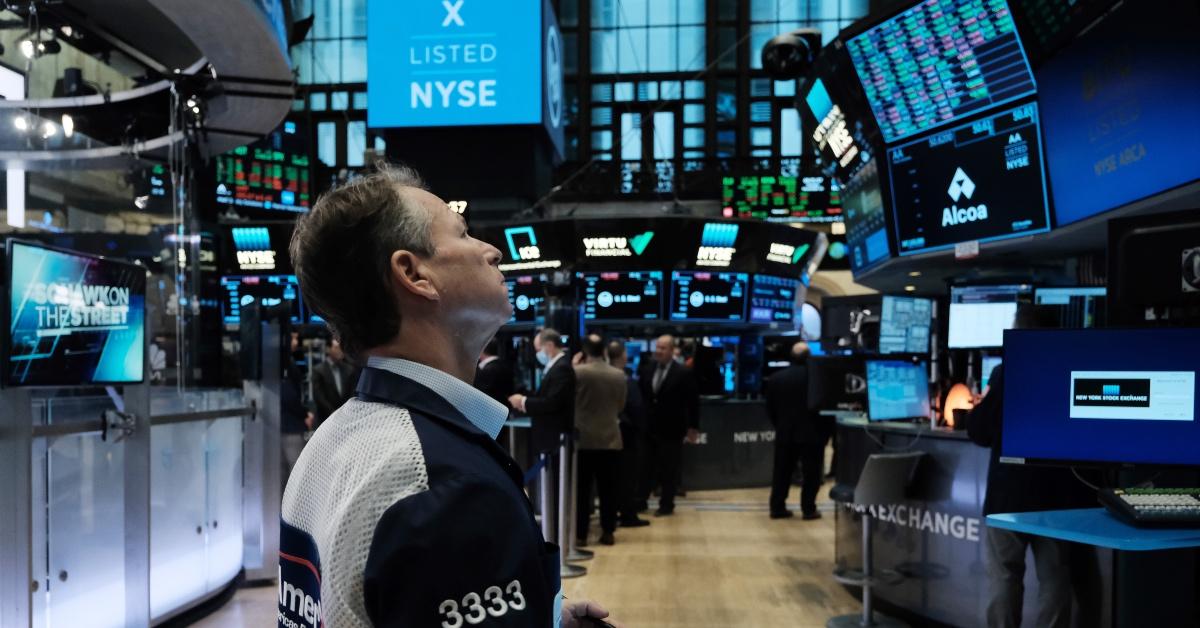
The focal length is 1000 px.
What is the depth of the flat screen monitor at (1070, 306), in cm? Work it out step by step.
Opposite edges: (1034, 302), (1105, 302)
Actual size ≈ 35.2 cm
Size in pixels = 1105 − 1034 = 71 px
Depth = focal length × actual size / size in pixels = 1000 × 35.2 / 71 = 495.8 cm
